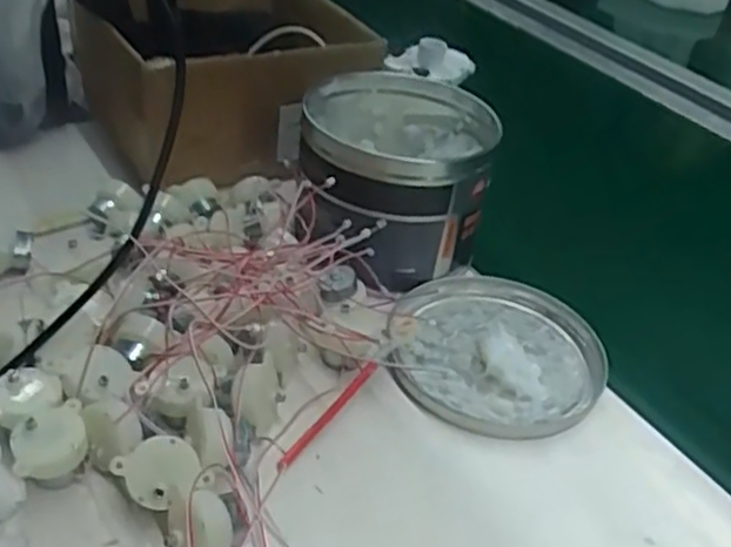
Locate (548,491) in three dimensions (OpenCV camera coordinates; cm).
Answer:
(9.3, 11.0, 39.8)

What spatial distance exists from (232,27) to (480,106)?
24.2cm

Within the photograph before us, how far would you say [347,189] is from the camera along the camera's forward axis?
455 millimetres

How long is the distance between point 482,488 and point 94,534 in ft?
0.605

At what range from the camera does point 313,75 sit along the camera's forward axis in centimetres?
55.8

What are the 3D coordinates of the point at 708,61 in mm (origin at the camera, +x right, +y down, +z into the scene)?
(663, -411, 1519)

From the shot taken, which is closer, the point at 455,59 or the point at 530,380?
the point at 530,380

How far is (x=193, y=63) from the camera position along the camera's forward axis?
0.514 m

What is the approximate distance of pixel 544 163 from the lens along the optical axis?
4.570ft

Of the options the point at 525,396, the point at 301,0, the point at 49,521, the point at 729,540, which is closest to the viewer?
the point at 49,521

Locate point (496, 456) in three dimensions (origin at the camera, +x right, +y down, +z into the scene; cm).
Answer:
(6.9, 9.6, 41.3)

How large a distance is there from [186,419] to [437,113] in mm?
289

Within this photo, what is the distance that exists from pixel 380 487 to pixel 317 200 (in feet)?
0.568

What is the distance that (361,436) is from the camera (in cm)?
41.3

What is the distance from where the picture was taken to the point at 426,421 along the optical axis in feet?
1.397

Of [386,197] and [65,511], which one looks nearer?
[65,511]

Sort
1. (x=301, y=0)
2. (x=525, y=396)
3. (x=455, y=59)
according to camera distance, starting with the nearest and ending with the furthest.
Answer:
(x=525, y=396), (x=301, y=0), (x=455, y=59)

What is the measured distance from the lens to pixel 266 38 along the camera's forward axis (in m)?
0.636

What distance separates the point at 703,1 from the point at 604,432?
987mm

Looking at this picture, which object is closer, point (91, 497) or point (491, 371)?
point (91, 497)

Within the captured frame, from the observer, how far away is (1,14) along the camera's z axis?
517 mm

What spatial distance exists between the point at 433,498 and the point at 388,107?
29.3cm

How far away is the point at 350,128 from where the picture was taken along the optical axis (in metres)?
0.566
